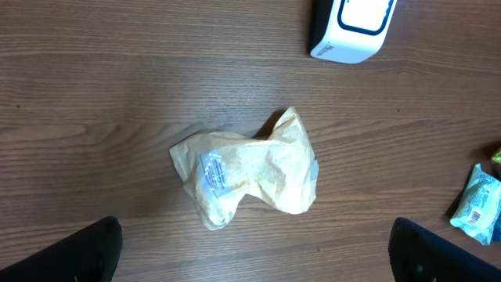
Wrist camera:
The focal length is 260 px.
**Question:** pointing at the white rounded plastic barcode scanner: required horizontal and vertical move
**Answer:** right: 12.6 cm, up: 6.9 cm

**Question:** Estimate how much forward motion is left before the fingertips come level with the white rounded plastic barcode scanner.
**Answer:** about 28.9 cm

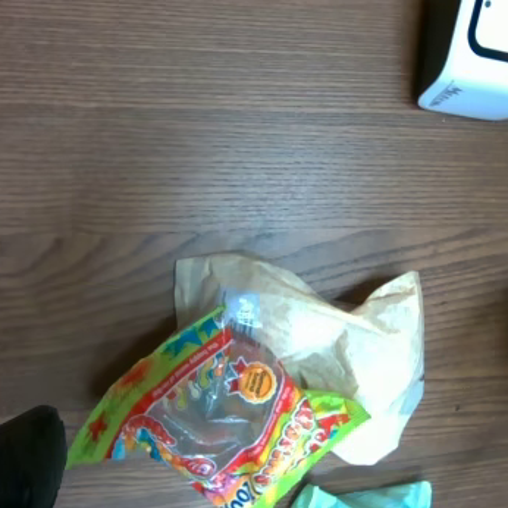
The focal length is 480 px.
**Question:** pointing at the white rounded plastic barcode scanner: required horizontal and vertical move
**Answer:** right: 12.8 cm, up: 6.7 cm

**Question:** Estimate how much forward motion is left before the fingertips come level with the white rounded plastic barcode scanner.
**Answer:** about 29.2 cm

